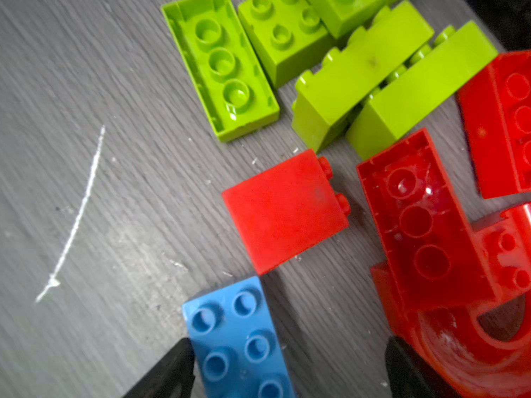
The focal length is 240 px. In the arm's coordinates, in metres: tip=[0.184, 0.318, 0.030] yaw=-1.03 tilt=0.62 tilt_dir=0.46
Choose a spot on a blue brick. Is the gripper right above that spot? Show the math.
Blue brick: pixel (230, 327)
Spot straight below the gripper: (287, 332)
Offset right in the image ≈ -0.024 m
Offset up in the image ≈ 0.009 m
Image right, in the arm's axes = (cos(yaw), sin(yaw)) = (cos(-1.03), sin(-1.03)) = (0.515, -0.857)
Image up, in the arm's axes = (-sin(yaw), cos(yaw)) = (0.857, 0.515)
Move = offset right × image right + offset up × image up = -0.024 × (0.515, -0.857) + 0.009 × (0.857, 0.515) = (-0.005, 0.025) m
New position = tip + move = (0.184, 0.318) + (-0.005, 0.025) = (0.179, 0.343) m
Length of the move = √((-0.005)² + 0.025²) = 0.025 m
Lined up (within 0.02 m)? 0.025 ≥ 0.02, so no
